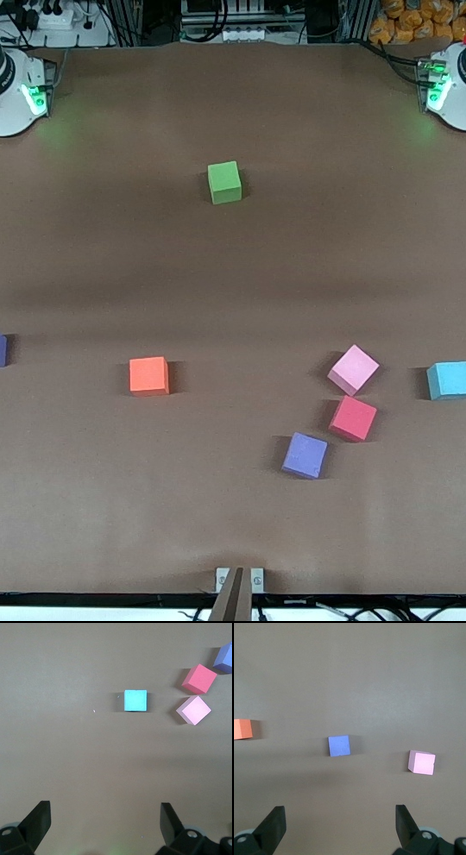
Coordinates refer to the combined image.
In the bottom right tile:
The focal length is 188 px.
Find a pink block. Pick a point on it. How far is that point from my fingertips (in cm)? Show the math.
Where the fingertips would meet: at (341, 807), depth ≈ 16.4 cm
Pink block: at (422, 762), depth ≈ 56.0 cm
Ahead = object depth − fingertip depth = 56.0 − 16.4 = 39.6 cm
Right of the fingertips ≈ 21.8 cm
Down from the fingertips ≈ 0.8 cm
Total distance = √(ahead² + right² + down²) = √(39.6² + 21.8² + 0.8²) = 45.2 cm
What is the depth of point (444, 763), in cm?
61.6
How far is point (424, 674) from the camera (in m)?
0.591
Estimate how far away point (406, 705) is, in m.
0.601
